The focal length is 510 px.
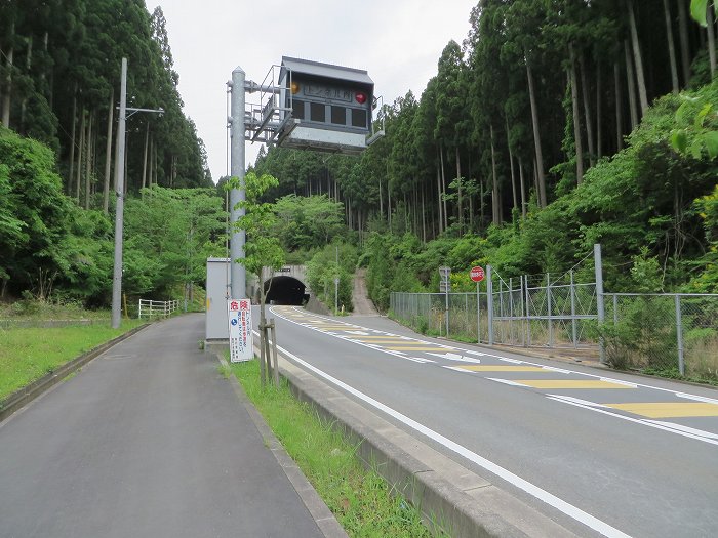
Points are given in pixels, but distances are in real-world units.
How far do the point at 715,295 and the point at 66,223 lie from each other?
24.8m

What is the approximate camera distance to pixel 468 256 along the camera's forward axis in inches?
1516

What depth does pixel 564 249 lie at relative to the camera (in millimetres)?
23297

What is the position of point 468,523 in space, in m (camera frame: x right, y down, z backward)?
(0.64, 1.49, -2.98)

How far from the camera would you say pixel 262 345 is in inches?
327

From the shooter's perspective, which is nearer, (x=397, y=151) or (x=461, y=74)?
(x=461, y=74)

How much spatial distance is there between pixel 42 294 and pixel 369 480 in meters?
22.7

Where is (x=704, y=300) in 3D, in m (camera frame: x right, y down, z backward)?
(7.06, 0.65, -10.41)

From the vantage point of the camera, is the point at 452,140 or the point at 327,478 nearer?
the point at 327,478

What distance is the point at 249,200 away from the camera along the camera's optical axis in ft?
29.4

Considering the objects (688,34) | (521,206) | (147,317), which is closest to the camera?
(688,34)

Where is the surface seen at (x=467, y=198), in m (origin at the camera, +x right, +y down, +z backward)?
(10.24, -6.70, -48.16)

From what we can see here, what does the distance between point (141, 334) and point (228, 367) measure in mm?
12263

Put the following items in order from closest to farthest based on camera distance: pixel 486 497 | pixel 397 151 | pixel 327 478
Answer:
pixel 486 497 < pixel 327 478 < pixel 397 151

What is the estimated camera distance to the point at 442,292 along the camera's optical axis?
77.5ft

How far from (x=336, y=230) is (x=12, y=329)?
184 feet

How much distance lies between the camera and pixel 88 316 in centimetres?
2347

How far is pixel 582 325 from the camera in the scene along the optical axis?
50.2ft

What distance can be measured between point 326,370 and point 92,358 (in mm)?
6703

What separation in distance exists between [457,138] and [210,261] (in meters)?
35.0

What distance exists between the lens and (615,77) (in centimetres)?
2534

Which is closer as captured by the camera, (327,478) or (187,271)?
(327,478)

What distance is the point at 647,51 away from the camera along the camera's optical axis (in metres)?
24.7
